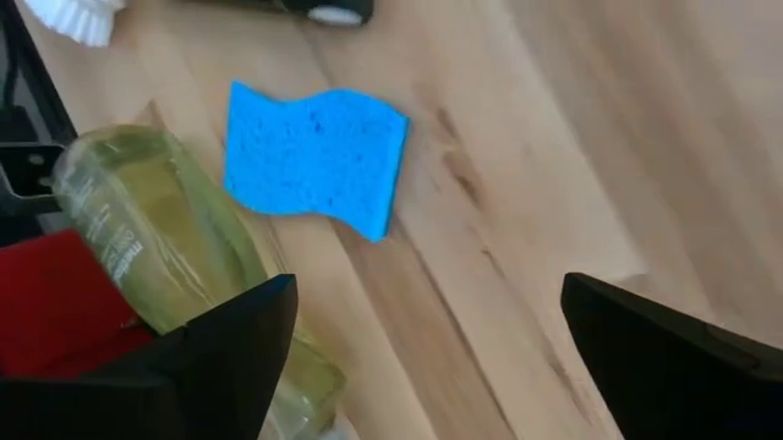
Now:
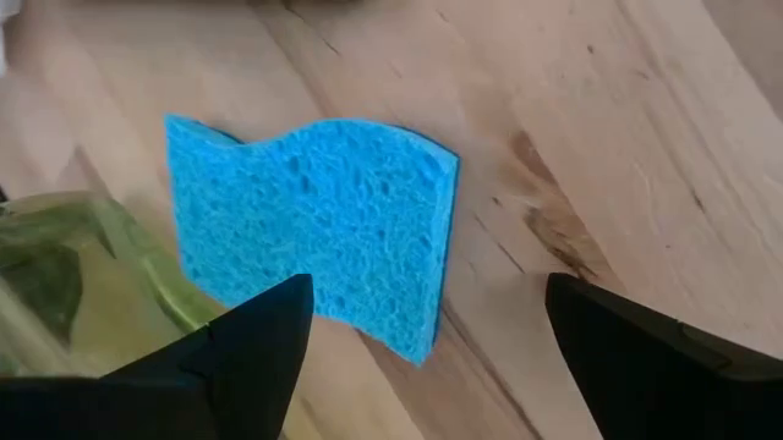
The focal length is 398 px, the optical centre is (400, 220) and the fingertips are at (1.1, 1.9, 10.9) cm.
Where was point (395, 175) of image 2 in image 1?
[372, 124]
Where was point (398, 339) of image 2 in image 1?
[361, 225]
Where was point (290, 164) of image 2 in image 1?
[310, 115]
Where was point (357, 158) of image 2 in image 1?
[351, 114]
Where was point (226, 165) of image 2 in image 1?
[269, 114]
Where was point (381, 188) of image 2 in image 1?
[362, 131]
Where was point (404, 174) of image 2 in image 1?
[377, 124]
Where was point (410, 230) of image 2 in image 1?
[377, 158]
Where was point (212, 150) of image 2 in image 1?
[261, 104]
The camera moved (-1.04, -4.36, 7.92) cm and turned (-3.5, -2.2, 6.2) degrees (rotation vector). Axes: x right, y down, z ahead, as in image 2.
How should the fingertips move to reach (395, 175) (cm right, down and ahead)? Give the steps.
Same point in image 1: (372, 124)
Lens distortion: small
Corrected for the turn = (372, 124) rotated by (3.5, 2.2, -6.2) degrees = (375, 101)
Shift in y = 101 - 175 = -74 px
Pixels from centre = 101 - 220 = -119 px
Depth = (focal length * move down - pixels from centre * move ahead) / shift = (398 * (-4.36) - (-119) * 7.92) / (-74) = (-1735.28 - (-942.48)) / (-74) = -792.8 / (-74) = 10.7 cm
Right of the camera = (x - centre x) * depth / focal length = (395 - 400) * 10.7 / 398 = -0.1 cm
Down from the camera = (y - centre y) * depth / focal length = (175 - 220) * 10.7 / 398 = -1.2 cm
Offset = (right, down, depth) - fingertips = (-0.1, -1.2, 10.7) - (1.1, 1.9, 10.9) = (-1.2, -3.1, -0.2) cm
Would closing now pinch that exact spot? no
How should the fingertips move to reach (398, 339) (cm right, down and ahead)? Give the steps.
Same point in image 1: (361, 225)
Lens distortion: small
Corrected for the turn = (361, 225) rotated by (3.5, 2.2, -6.2) degrees = (376, 204)
Shift in y = 204 - 339 = -135 px
Pixels from centre = 204 - 220 = -16 px
Depth = (focal length * move down - pixels from centre * move ahead) / shift = (398 * (-4.36) - (-16) * 7.92) / (-135) = (-1735.28 - (-126.72)) / (-135) = -1608.56 / (-135) = 11.9 cm
Right of the camera = (x - centre x) * depth / focal length = (398 - 400) * 11.9 / 398 = -0.1 cm
Down from the camera = (y - centre y) * depth / focal length = (339 - 220) * 11.9 / 398 = 3.6 cm
Offset = (right, down, depth) - fingertips = (-0.1, 3.6, 11.9) - (1.1, 1.9, 10.9) = (-1.2, 1.7, 1.0) cm
Would closing now pinch that exact spot? no
